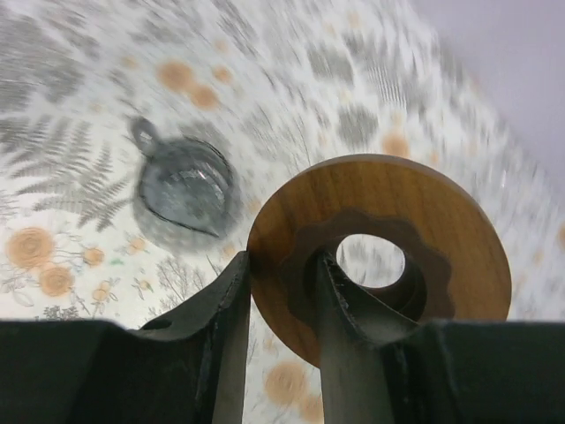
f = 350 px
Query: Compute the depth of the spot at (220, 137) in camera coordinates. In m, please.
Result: 0.406m
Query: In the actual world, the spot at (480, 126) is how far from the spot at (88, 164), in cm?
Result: 52.7cm
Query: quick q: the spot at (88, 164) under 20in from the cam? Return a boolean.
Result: True
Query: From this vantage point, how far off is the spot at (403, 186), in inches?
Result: 4.6in
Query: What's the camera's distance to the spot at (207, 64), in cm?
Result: 42.1cm
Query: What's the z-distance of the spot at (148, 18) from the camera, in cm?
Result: 41.3cm
